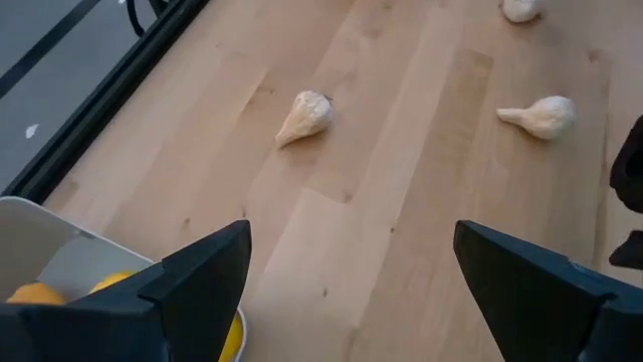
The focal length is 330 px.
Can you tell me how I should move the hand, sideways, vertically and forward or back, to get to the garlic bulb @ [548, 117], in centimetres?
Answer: right: 21.6 cm, up: 0.8 cm, forward: 23.5 cm
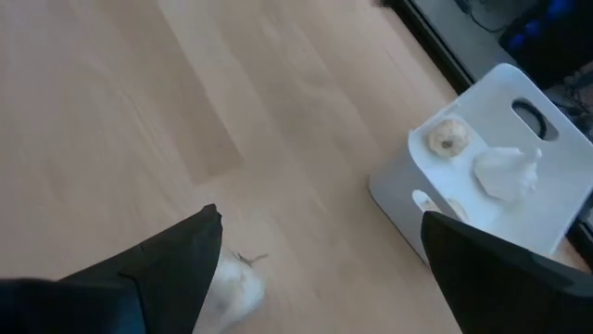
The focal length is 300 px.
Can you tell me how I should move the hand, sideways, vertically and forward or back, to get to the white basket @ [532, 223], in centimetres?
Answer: right: 20.7 cm, down: 8.8 cm, forward: 14.6 cm
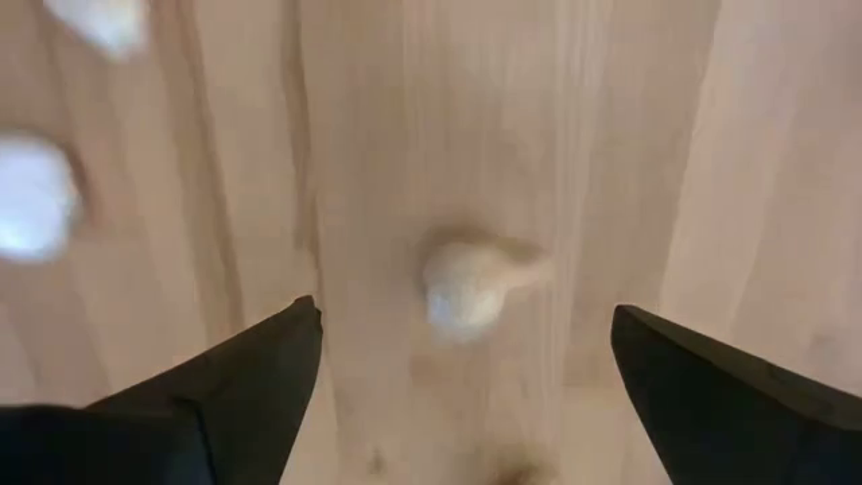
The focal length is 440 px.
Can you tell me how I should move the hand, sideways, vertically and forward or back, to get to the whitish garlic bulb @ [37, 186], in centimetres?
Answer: left: 18.9 cm, up: 1.3 cm, forward: 9.5 cm
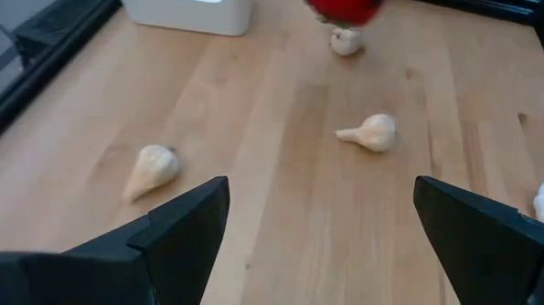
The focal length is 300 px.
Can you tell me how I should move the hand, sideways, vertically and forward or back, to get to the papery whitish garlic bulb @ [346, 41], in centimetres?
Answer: right: 6.5 cm, up: 4.8 cm, forward: 37.2 cm
